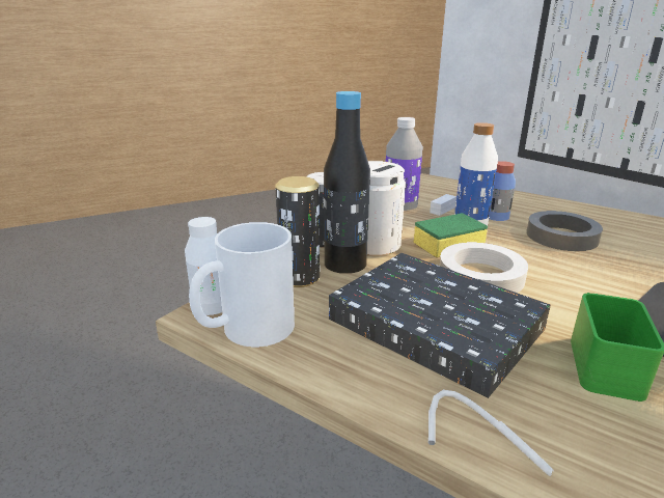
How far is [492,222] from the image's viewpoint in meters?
0.825

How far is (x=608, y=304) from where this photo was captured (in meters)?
0.501

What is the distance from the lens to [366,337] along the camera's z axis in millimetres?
525

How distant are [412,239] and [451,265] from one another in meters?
0.140

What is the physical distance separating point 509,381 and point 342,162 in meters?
0.311

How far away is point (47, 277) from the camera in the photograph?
243.7cm

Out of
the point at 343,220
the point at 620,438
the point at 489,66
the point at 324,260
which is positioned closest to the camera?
the point at 620,438

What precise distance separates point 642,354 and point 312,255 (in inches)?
14.07

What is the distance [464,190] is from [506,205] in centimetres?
9.2

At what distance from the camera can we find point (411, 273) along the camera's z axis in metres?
0.589

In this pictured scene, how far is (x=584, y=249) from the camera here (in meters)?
0.724

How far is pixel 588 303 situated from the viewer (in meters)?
0.507

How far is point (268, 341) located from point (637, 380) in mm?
349

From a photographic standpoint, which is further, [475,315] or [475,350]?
[475,315]

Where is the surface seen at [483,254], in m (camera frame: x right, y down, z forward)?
(0.213, 0.008, 0.680)

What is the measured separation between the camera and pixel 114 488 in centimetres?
135.2

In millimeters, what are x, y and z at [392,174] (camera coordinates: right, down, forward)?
(82, -100, 656)

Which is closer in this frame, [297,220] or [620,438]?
[620,438]

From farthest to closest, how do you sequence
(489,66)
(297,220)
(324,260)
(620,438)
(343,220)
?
(489,66), (324,260), (343,220), (297,220), (620,438)

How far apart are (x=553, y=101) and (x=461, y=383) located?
0.360 m

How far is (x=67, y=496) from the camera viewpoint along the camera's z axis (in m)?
1.328

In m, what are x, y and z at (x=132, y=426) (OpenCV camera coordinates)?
(-0.639, 0.569, 1.554)

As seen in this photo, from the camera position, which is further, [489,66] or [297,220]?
[489,66]
